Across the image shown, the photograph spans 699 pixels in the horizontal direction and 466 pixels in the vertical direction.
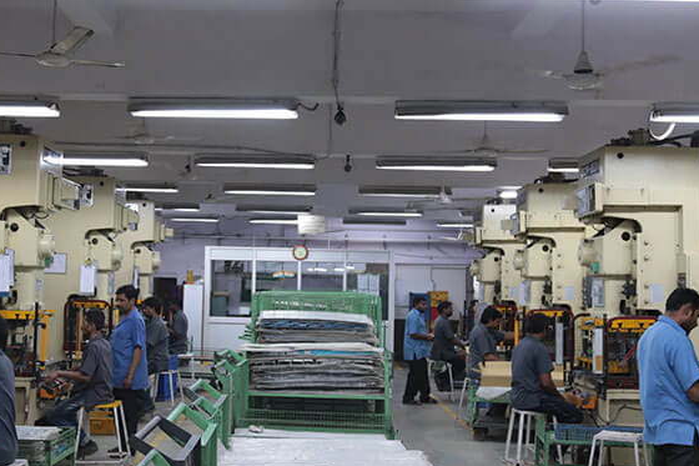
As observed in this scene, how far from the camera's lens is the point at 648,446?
6184 millimetres

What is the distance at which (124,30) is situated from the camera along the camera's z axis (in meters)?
7.92

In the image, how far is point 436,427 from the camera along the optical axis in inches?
445

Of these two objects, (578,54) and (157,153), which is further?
(157,153)

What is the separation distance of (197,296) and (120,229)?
519 centimetres

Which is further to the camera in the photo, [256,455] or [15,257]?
[15,257]

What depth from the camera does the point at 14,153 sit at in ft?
25.8

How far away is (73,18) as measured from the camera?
696 centimetres

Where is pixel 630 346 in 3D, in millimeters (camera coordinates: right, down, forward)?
(2430, 984, 7753)

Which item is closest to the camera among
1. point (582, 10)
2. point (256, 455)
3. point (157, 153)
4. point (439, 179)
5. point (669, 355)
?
point (256, 455)

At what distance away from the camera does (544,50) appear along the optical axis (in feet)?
26.5

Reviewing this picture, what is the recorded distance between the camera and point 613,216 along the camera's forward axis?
8.10 metres

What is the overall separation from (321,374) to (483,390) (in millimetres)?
4463

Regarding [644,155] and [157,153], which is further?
[157,153]

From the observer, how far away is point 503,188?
1513 centimetres

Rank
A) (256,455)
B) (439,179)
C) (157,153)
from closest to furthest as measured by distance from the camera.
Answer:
(256,455) < (157,153) < (439,179)

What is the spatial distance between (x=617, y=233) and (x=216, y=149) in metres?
5.10

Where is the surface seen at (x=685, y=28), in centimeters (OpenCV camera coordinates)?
(296, -181, 791)

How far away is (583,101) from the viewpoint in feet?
27.5

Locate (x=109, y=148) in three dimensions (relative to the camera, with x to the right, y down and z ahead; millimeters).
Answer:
(-2915, -1029, 10386)

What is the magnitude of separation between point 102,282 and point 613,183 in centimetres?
664

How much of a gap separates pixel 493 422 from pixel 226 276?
7.47 m

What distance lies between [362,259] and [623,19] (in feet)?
32.8
